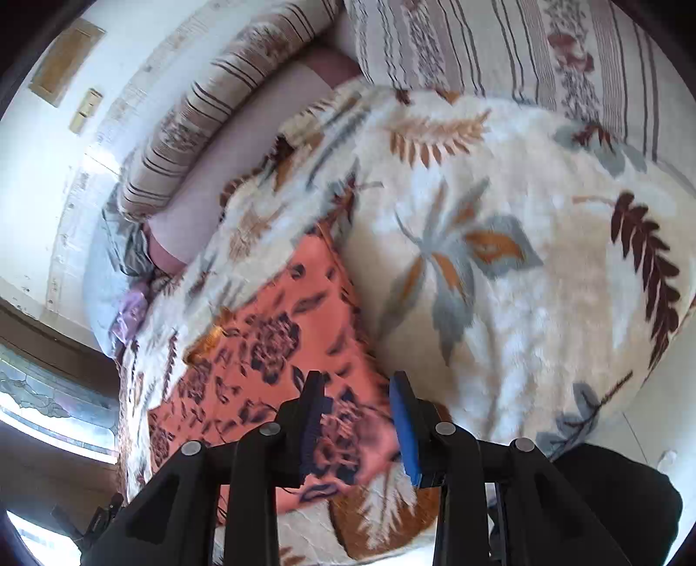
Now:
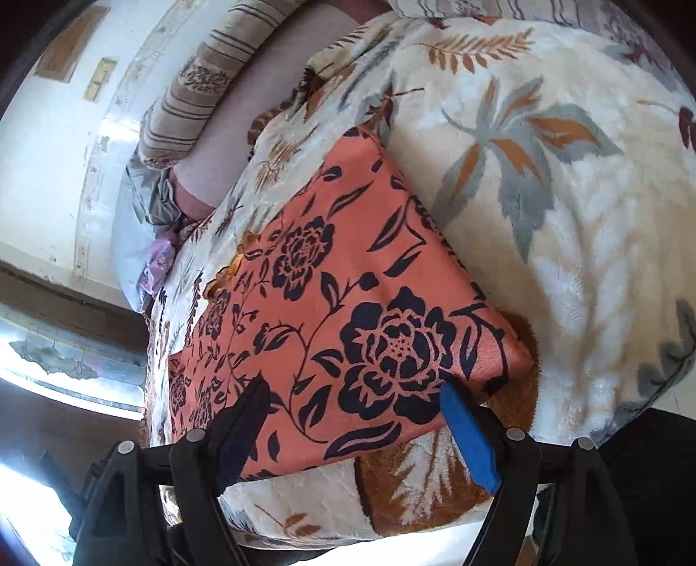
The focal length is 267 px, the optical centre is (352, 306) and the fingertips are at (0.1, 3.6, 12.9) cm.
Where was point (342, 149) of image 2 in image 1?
[305, 248]
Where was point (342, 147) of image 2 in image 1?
[305, 246]
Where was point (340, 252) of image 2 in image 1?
[306, 351]
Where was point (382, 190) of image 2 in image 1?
[334, 301]
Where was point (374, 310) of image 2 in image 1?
[328, 401]
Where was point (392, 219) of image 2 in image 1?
[341, 331]
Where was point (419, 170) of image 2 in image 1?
[373, 274]
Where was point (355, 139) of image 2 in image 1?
[315, 240]
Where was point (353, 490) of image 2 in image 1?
[328, 526]
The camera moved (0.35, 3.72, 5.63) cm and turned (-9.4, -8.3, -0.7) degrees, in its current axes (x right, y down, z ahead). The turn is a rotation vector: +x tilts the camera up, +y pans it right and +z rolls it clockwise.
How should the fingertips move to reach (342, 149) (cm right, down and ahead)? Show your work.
In image 1: (305, 248)
Lens distortion: too large to triangulate
Depth by eye ≈ 22.3 cm
Right of the camera ≈ -1.0 cm
Down from the camera ≈ -14.8 cm
Offset = (right, down, depth) - fingertips = (-1.0, -14.8, 22.3) - (0.1, 3.6, 12.9) = (-1.1, -18.4, 9.4) cm
Between the fingers? no
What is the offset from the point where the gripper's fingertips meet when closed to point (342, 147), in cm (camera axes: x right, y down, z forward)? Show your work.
In image 1: (305, 246)
Lens distortion: too large to triangulate
Depth by eye ≈ 22.3 cm
Right of the camera ≈ -0.9 cm
Down from the camera ≈ -15.2 cm
Offset = (right, down, depth) - fingertips = (-0.9, -15.2, 22.3) - (0.1, 3.6, 12.9) = (-1.0, -18.8, 9.4) cm
Between the fingers? no
